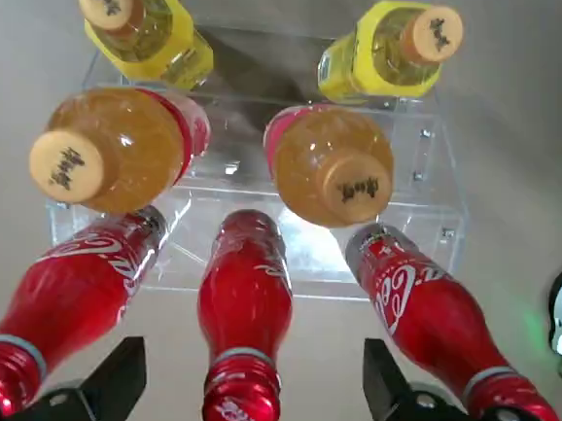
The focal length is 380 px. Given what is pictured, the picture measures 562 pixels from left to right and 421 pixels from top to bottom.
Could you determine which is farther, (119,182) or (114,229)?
(114,229)

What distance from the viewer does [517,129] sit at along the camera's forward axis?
1.490 feet

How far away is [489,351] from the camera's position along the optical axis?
168 mm

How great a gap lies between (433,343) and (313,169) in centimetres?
10.4

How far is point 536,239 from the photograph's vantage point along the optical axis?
0.49 m

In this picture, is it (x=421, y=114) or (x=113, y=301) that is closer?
(x=113, y=301)

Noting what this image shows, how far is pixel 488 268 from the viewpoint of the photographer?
0.50 meters

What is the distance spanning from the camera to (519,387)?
0.14m

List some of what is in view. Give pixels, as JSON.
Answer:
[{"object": "bottle tray", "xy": [431, 227]}]

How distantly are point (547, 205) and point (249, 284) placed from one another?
1.534 feet

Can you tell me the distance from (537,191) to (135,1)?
49.3 centimetres

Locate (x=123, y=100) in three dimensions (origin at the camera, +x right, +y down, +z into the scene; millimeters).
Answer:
(-80, -56, 192)

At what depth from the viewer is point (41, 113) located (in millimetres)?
413

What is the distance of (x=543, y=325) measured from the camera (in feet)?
1.74

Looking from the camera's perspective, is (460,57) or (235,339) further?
(460,57)

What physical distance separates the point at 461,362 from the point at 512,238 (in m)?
0.39

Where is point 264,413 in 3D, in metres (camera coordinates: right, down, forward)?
(-0.006, 0.070, 0.128)

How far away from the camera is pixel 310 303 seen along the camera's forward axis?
1.629 feet
